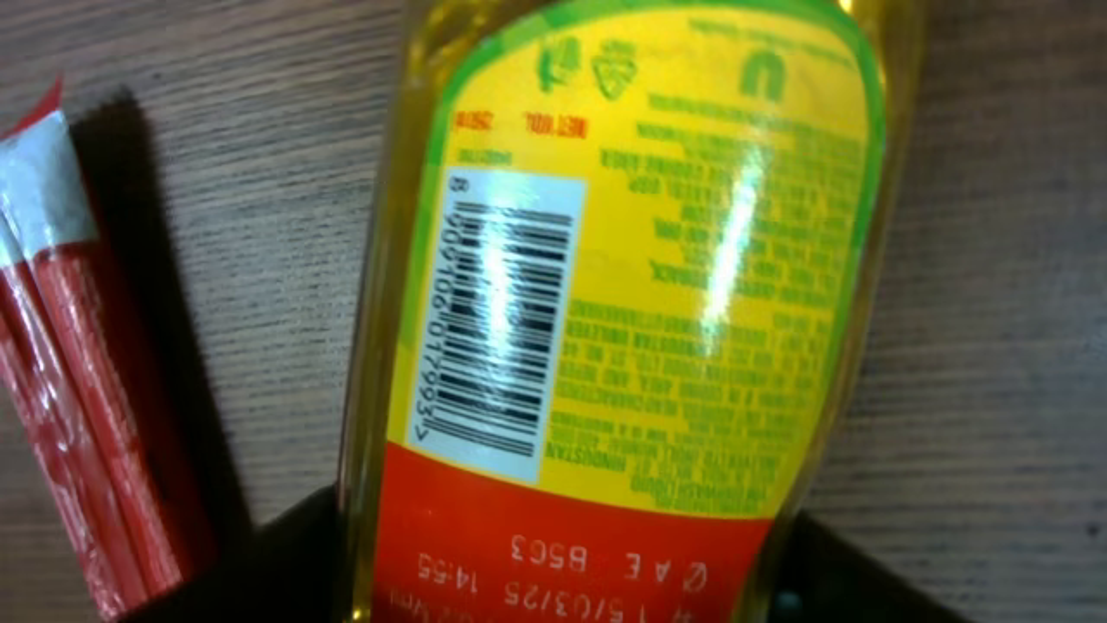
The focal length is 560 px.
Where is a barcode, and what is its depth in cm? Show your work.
Location: (502, 267)
Endpoints: (468, 463), (515, 173)
Apparent span = sqrt((515 - 468)^2 + (463 - 173)^2) = 294 px
Actual span: about 3.4 cm
Distance from the camera = focal length * actual span / apparent span = 560 * 3.4 / 294 = 6.5 cm
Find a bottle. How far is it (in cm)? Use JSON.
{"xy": [644, 154], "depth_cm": 6.0}
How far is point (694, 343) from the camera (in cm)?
6.2
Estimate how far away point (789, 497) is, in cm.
7.2
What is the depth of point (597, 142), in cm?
6.1
